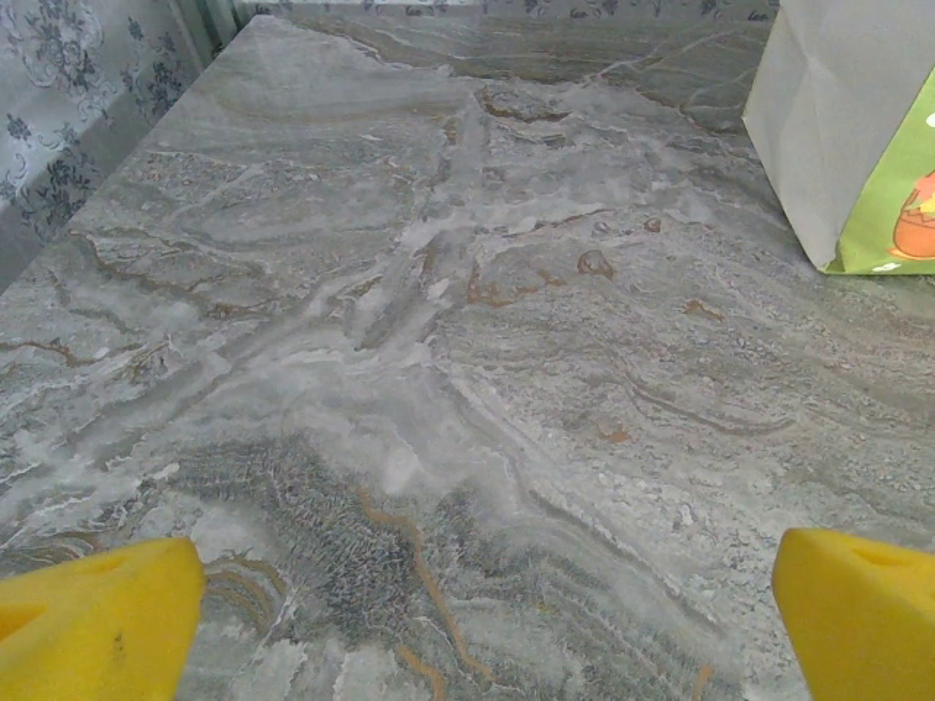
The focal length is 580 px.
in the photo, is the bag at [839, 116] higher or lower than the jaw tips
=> higher
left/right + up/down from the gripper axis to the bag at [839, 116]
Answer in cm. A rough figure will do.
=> 12 right / 6 up
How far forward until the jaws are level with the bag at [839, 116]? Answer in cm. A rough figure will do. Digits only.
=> 14
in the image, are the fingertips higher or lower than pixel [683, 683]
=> higher
